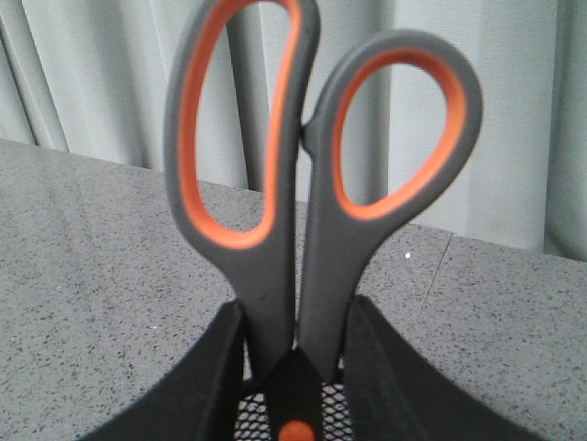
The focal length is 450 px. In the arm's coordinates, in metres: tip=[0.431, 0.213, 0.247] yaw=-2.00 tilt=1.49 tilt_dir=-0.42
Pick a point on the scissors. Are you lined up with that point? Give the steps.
Scissors: at (296, 353)
Going straight down, the gripper lands at: (299, 333)
Error right in the picture ≈ 0.000 m
Error up in the picture ≈ -0.011 m
Picture right, in the arm's axes = (cos(yaw), sin(yaw)) = (cos(-2.00), sin(-2.00)) = (-0.416, -0.909)
Picture up, in the arm's axes = (-sin(yaw), cos(yaw)) = (0.909, -0.416)
Move = error right · picture right + error up · picture up = 0.000 · (-0.416, -0.909) + (-0.011) · (0.909, -0.416) = (-0.010, 0.005) m
Goal = tip + move = (0.431, 0.213) + (-0.010, 0.005) = (0.421, 0.218) m
Distance to move = √((-0.010)² + 0.005²) = 0.011 m
Lined up (within 0.02 m)? 0.011 < 0.02, so yes
